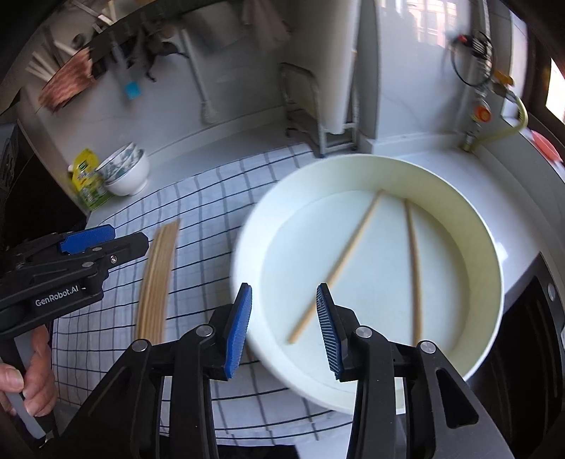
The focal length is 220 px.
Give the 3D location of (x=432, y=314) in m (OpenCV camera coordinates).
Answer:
(0.163, 0.080, 0.186)

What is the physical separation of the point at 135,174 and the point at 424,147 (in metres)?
0.646

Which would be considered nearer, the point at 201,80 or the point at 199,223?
the point at 199,223

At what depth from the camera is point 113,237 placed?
0.536 ft

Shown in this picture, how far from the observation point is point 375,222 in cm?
26.3

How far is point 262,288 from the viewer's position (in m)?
0.239

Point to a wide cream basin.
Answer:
[492,247]

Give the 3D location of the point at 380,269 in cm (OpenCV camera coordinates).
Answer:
(11.0, 3.2, 22.8)

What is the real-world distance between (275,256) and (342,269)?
0.081 meters

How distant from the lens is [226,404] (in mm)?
186

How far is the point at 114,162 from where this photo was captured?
0.345 meters

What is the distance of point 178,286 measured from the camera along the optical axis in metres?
0.287

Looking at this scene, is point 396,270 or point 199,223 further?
point 199,223

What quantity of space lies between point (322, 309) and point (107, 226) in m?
0.194

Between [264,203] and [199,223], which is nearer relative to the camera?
[264,203]

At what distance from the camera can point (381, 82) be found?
25.0 centimetres

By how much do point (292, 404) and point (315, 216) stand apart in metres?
0.230

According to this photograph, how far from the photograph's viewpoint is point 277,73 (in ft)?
1.353
